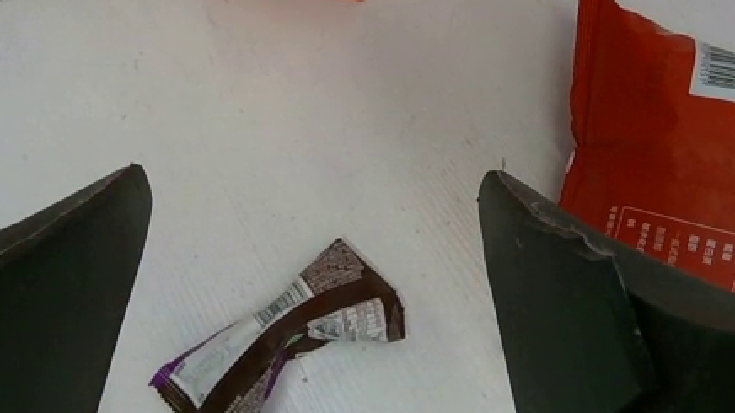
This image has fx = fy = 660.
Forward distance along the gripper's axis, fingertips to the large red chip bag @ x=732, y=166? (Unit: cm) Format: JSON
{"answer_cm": 7.2}
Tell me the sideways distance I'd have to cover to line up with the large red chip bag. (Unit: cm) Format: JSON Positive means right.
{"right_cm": 16.6}
